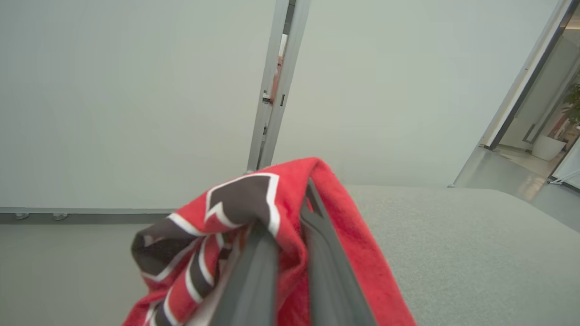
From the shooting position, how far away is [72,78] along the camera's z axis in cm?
51.5

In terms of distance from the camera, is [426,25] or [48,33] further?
[426,25]

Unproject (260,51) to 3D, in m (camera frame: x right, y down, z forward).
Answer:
(-0.080, -0.297, 0.622)

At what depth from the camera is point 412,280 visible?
341 millimetres

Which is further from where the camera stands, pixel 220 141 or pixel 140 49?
pixel 220 141

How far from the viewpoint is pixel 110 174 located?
64.7cm

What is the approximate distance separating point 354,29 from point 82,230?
0.995 m

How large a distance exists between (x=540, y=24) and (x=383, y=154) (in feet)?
2.516

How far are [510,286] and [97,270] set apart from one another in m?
0.895

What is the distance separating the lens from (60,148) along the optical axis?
575 millimetres

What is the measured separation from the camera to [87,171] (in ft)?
2.039

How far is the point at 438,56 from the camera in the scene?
787 millimetres

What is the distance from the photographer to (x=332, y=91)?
73.7 cm

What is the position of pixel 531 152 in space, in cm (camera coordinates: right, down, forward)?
(334.8, -14.0, 319.0)

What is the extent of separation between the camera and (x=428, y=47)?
0.760 metres

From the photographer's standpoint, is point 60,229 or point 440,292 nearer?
point 440,292

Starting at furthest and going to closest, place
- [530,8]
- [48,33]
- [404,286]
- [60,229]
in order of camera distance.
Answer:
[530,8]
[60,229]
[48,33]
[404,286]

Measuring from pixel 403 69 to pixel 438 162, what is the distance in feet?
1.646

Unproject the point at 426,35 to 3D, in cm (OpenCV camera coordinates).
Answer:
(43.2, -40.4, 73.6)

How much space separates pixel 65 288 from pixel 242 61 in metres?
0.707

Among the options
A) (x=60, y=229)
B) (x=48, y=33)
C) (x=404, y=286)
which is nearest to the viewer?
(x=404, y=286)

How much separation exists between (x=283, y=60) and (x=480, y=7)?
0.682m

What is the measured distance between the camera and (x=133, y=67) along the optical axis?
1.791 ft
